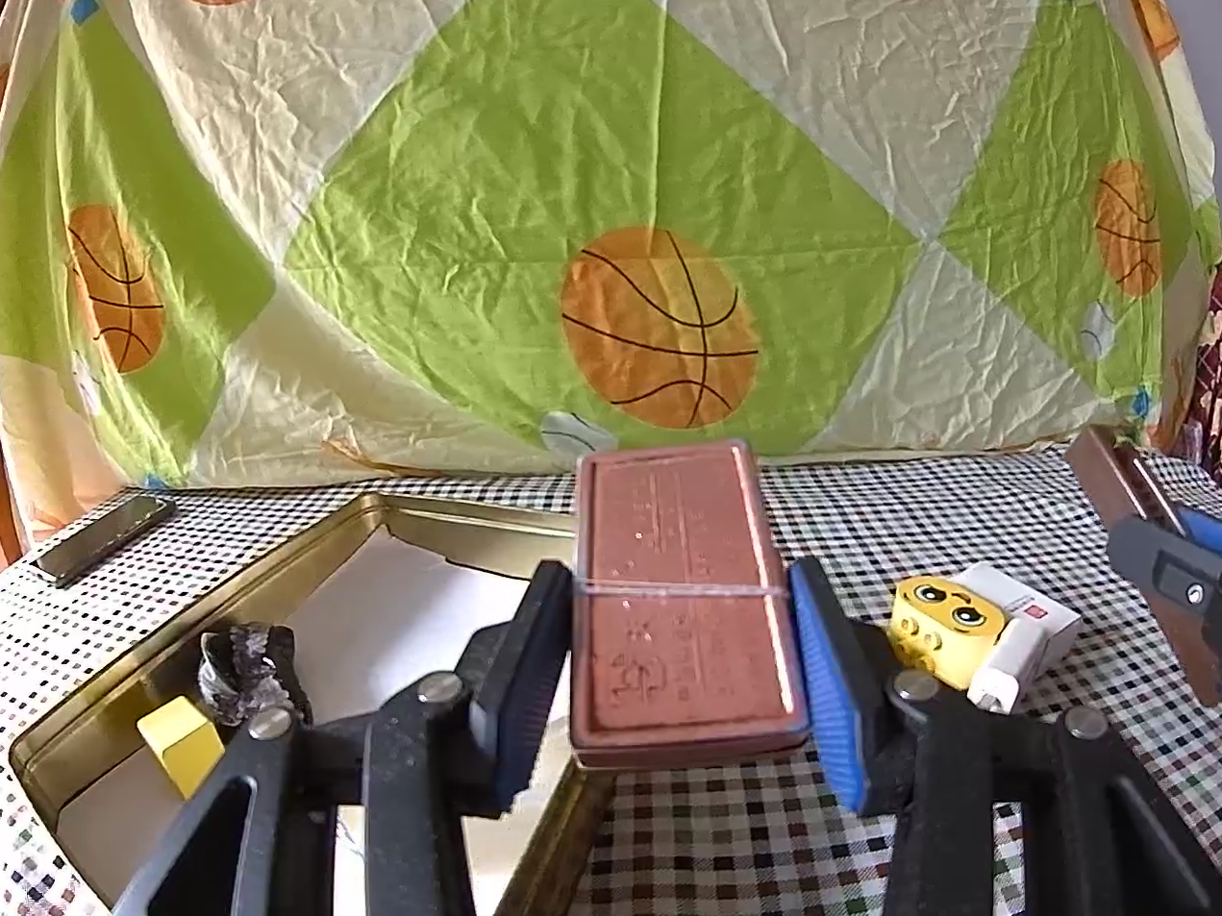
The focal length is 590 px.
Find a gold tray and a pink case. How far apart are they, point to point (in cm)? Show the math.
Gold tray: at (269, 585), depth ~ 24.6 cm
Pink case: at (691, 677), depth ~ 9.9 cm
Offset in the image plane ~ 22.0 cm
Depth offset = 24.6 - 9.9 = 14.7 cm
Distance = sqrt(offset in the image plane**2 + depth offset**2) = sqrt(22.0**2 + 14.7**2) = 26.5 cm
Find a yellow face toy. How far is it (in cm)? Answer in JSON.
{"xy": [942, 630], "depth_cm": 24.2}
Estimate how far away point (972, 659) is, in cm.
22.9
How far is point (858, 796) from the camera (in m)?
0.066
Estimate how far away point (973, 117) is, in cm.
44.6
